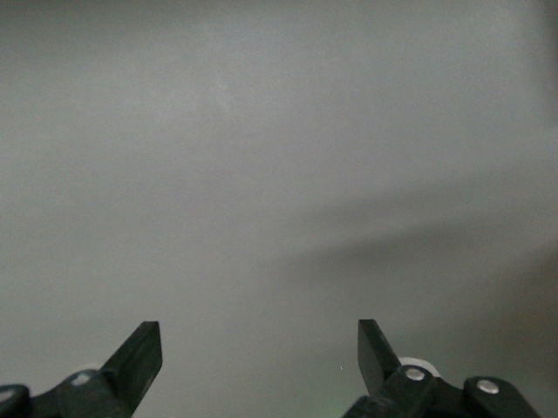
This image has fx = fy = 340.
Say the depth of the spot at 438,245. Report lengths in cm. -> 52.7
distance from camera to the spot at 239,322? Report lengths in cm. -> 57.1
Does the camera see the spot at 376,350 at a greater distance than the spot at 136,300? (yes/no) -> no
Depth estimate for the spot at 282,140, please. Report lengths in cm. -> 50.3
